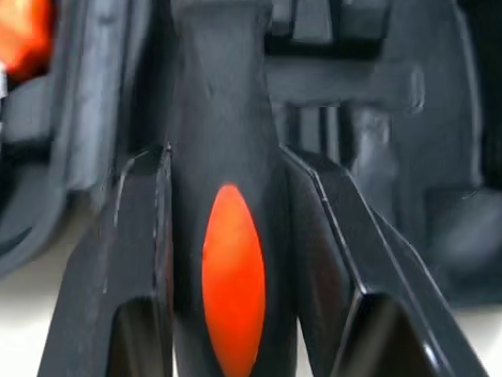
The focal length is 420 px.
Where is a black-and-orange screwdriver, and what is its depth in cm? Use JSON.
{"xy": [236, 313], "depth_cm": 6.8}
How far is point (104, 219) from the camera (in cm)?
6.4
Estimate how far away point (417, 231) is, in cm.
13.3
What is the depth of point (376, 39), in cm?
14.2
